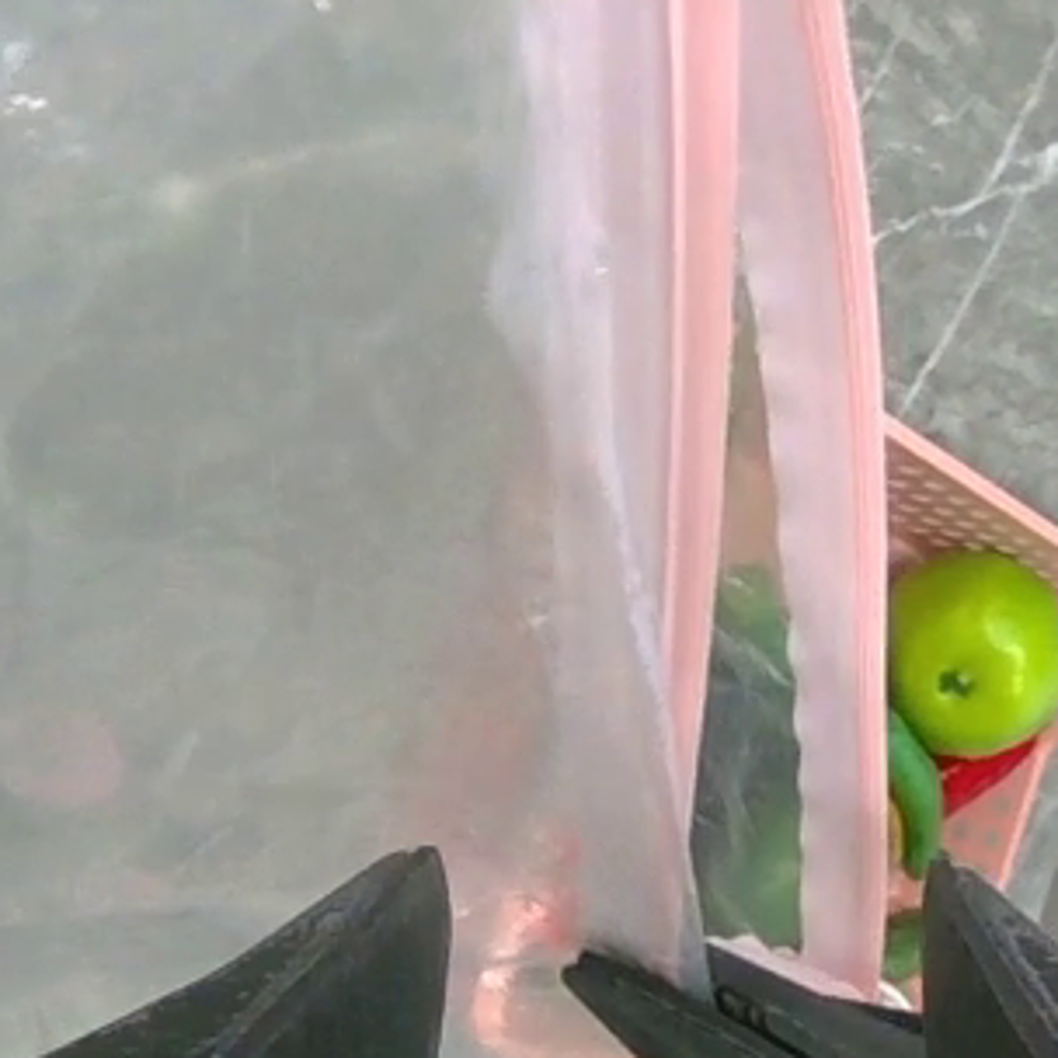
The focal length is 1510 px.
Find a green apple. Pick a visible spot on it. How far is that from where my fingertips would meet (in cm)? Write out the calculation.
Where the fingertips would meet: pixel (682, 886), depth ≈ 14.9 cm
Green apple: pixel (979, 614), depth ≈ 54.4 cm
Ahead = object depth - fingertip depth = 54.4 - 14.9 = 39.5 cm
Right of the fingertips ≈ 9.1 cm
Down from the fingertips ≈ -5.2 cm
Straight-line distance = sqrt(ahead^2 + right^2 + down^2) = sqrt(39.5^2 + 9.1^2 + (-5.2)^2) = 40.9 cm
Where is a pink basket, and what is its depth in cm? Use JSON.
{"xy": [958, 509], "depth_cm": 52.5}
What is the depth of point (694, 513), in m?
0.18
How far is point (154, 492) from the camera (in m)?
0.39
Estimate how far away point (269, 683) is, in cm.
42.0
